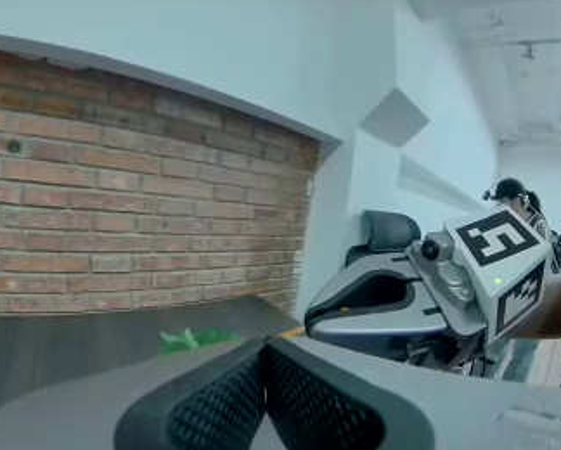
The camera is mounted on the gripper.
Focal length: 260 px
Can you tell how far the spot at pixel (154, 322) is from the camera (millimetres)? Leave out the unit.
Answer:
682
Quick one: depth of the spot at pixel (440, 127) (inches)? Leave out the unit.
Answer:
70.9
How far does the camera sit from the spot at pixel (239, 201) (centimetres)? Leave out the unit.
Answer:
90.9
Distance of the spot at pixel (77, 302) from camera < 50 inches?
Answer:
Yes
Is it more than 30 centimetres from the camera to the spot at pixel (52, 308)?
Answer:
Yes
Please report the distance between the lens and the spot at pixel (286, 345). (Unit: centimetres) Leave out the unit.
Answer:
10.5
